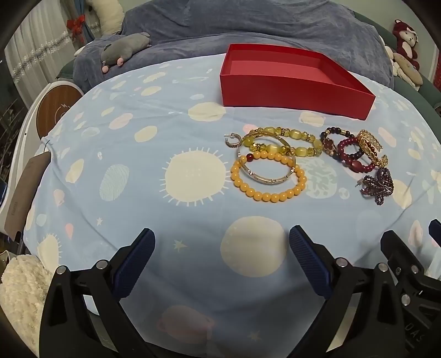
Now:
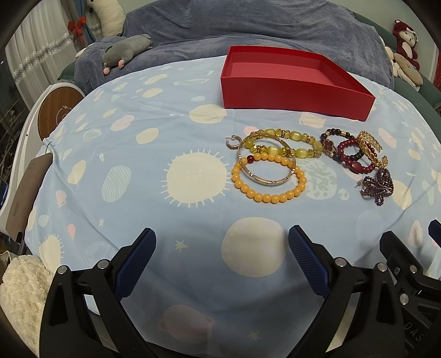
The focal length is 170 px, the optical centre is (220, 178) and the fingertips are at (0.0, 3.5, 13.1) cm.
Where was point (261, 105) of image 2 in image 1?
[260, 103]
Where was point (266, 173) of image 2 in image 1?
[265, 172]
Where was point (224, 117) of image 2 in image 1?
[223, 115]
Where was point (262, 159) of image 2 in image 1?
[262, 157]
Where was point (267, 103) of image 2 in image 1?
[266, 102]
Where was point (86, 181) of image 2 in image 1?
[84, 180]
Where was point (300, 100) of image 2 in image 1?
[299, 99]
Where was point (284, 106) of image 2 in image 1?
[284, 104]
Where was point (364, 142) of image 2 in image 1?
[364, 141]
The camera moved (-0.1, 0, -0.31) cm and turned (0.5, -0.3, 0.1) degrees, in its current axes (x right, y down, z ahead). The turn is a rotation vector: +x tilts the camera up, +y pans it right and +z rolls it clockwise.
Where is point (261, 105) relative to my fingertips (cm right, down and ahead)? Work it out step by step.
In image 1: (260, 103)
Lens distortion: small
With the camera's turn undone = (260, 103) rotated by (-0.5, 0.3, -0.1) degrees = (261, 105)
Shift in x = 261 - 261 = 0 px, too small to triangulate
Estimated depth ≈ 21.4 cm
Right of the camera ≈ 5.5 cm
Down from the camera ≈ -10.2 cm
From the fingertips = (right, down, depth) - fingertips = (5.5, -10.2, 21.4) - (0.0, 3.5, 13.1) = (5.5, -13.7, 8.3) cm
Between the fingers? no
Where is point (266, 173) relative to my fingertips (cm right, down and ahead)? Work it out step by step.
In image 1: (265, 172)
Lens distortion: small
With the camera's turn undone = (265, 172) rotated by (-0.5, 0.3, -0.1) degrees = (266, 173)
Shift in x = 266 - 266 = 0 px, too small to triangulate
Estimated depth ≈ 15.8 cm
Right of the camera = (x - centre x) · depth / focal length = (266 - 220) · 15.8 / 170 = 4.3 cm
Down from the camera = (y - centre y) · depth / focal length = (173 - 178) · 15.8 / 170 = -0.5 cm
From the fingertips = (right, down, depth) - fingertips = (4.3, -0.5, 15.8) - (0.0, 3.5, 13.1) = (4.3, -4.0, 2.7) cm
Between the fingers? no
